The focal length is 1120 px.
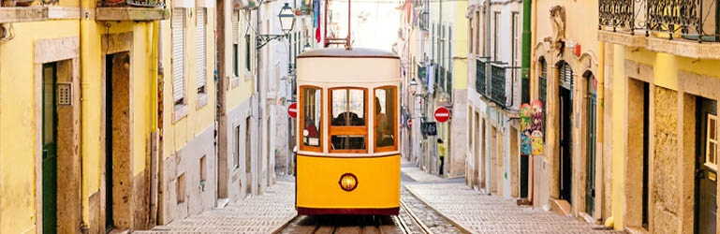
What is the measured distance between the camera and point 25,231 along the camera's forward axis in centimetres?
945

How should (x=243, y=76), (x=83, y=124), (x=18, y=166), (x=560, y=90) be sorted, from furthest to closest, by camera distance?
1. (x=243, y=76)
2. (x=560, y=90)
3. (x=83, y=124)
4. (x=18, y=166)

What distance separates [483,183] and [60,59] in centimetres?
1814

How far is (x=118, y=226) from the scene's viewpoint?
43.2 feet

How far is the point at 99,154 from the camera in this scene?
11.8 meters

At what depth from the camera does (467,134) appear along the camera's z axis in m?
31.4

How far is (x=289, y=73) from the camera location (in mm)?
36031

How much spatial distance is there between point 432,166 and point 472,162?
11.3 m

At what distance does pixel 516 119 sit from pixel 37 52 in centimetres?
1342

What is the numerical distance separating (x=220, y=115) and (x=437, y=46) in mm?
19249

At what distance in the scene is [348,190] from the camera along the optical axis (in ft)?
49.2

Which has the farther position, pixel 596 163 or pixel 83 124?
pixel 596 163

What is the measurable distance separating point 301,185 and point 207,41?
4533 mm

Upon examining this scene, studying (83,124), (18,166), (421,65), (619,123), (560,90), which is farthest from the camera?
(421,65)

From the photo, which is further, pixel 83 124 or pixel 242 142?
pixel 242 142

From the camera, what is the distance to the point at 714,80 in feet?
34.1

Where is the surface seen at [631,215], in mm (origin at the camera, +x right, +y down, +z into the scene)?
(3279, 1193, 13508)

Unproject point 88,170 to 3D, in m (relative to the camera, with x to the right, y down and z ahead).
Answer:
(-2.73, 0.54, 11.25)

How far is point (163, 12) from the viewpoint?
12.9 meters

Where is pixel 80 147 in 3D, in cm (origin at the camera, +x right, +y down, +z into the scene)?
(-276, 30, 1103)

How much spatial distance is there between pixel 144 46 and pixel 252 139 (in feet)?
37.6

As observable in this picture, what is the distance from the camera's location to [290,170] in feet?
123

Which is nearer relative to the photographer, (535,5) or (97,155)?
(97,155)
